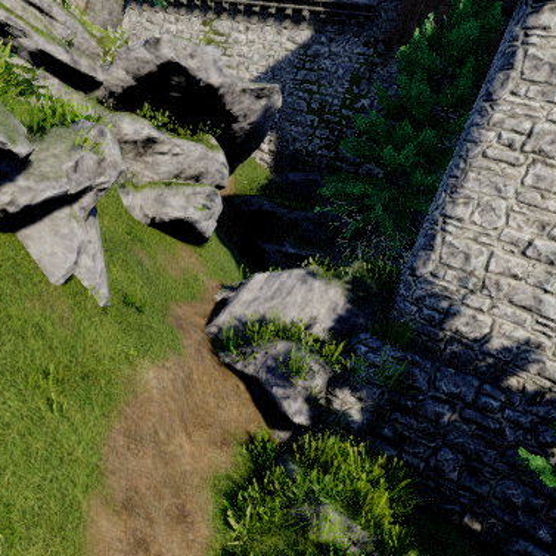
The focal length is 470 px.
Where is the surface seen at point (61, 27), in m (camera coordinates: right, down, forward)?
(-6.05, -6.88, 13.00)

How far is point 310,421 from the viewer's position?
933 centimetres

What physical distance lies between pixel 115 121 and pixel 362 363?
931 centimetres

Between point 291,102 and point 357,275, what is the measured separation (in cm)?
1749

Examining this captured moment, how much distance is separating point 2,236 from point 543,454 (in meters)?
10.1

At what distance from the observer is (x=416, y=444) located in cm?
938

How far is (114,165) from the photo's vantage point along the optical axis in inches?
328

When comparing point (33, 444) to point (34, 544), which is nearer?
point (34, 544)

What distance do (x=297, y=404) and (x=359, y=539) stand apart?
269 centimetres

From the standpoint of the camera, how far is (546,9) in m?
9.82

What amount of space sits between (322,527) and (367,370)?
3.30m

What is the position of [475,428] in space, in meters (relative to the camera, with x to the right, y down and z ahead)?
(3.63, 2.86, 9.17)

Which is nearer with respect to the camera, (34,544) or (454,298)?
(34,544)

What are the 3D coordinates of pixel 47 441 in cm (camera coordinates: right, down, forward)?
(-308, 220, 581)

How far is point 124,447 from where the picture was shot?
22.5 ft

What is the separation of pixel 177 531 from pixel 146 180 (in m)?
10.2

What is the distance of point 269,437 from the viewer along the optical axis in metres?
9.66

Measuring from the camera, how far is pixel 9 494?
4.92 metres

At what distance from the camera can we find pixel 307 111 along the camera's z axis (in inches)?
1011

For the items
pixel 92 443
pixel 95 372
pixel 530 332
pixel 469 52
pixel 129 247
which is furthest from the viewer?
pixel 469 52

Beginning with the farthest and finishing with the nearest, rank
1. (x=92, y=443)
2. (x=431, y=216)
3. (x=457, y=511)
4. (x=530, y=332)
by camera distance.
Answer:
(x=431, y=216), (x=530, y=332), (x=457, y=511), (x=92, y=443)

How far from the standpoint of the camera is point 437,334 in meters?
10.1

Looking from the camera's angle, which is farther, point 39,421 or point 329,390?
point 329,390
